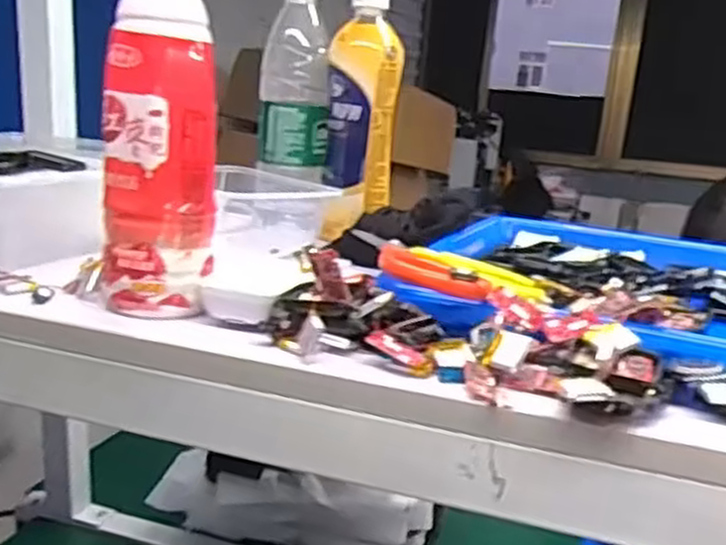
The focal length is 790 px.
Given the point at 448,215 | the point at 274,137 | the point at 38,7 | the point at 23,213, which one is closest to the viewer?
the point at 23,213

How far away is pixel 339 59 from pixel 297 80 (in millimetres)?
56

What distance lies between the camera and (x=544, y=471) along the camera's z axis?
0.362 metres

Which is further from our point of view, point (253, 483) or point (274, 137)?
point (253, 483)

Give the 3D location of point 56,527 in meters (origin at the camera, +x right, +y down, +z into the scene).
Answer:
(-0.369, 0.308, 0.936)

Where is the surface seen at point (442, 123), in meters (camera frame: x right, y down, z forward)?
(0.213, -0.400, 2.161)

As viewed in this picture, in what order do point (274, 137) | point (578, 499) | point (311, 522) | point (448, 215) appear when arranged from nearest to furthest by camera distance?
point (578, 499) < point (448, 215) < point (274, 137) < point (311, 522)

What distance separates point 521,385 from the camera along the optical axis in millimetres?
380

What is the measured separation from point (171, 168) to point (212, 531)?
2.081ft

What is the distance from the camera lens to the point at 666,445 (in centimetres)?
34.8

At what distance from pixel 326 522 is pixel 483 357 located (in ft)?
1.890

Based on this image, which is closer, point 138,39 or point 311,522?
point 138,39

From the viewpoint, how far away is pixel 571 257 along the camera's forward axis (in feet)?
2.053

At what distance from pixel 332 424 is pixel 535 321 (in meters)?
0.116

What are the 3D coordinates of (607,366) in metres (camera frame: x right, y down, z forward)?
(0.111, 0.043, 0.359)

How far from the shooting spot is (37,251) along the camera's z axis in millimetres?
527

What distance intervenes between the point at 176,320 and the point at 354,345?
0.105 meters

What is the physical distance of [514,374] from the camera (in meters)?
0.377

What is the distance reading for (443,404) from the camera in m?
0.371

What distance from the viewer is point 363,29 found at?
67.1 cm

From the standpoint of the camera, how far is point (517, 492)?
0.368 meters

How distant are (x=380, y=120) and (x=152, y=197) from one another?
0.297m

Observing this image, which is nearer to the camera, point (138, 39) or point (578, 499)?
point (578, 499)
